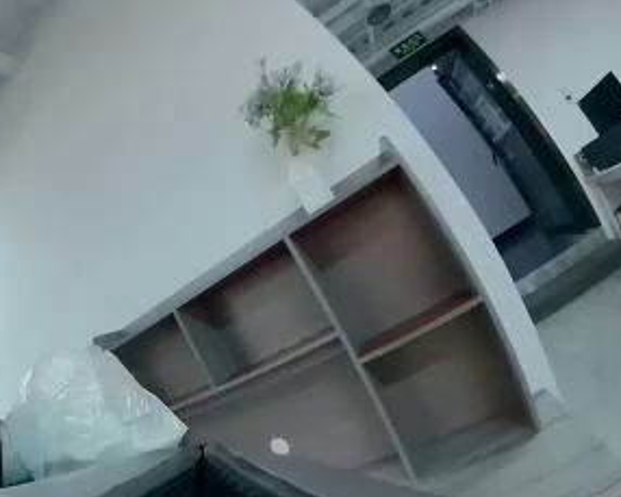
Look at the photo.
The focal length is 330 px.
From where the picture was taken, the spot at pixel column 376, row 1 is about 85.2 in away.
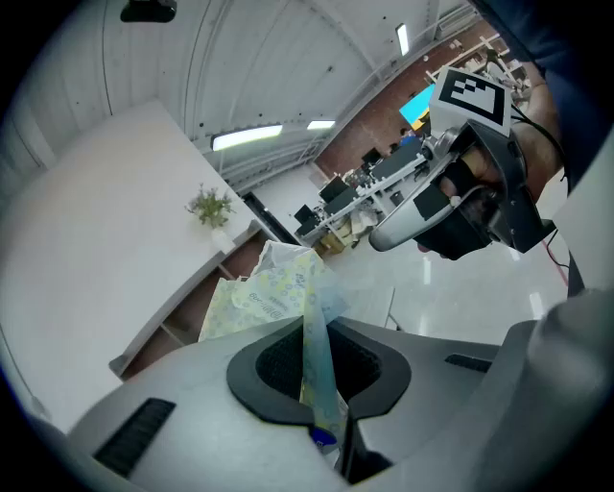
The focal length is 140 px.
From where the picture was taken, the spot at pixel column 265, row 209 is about 126.3 in away.
